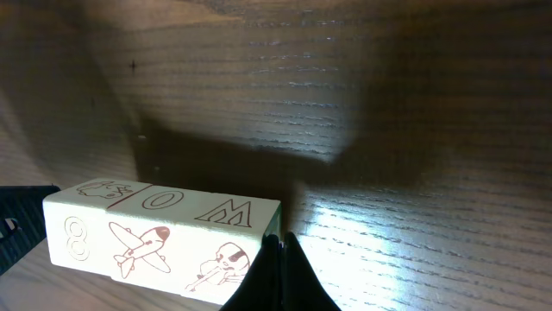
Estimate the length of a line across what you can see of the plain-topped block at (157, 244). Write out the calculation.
True size ≈ 3.8 cm
Endpoints: (151, 288), (165, 188)
Size in the image = √((165 - 151)² + (288 - 188)²) = 101 px
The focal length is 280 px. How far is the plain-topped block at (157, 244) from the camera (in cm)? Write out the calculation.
Depth = focal length · true size / size in the image = 280 · 3.8 / 101 = 10.5 cm
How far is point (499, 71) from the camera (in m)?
0.084
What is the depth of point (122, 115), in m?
0.147
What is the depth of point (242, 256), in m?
0.090
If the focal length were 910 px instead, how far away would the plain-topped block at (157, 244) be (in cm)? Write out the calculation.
Depth = focal length · true size / size in the image = 910 · 3.8 / 101 = 34.2 cm
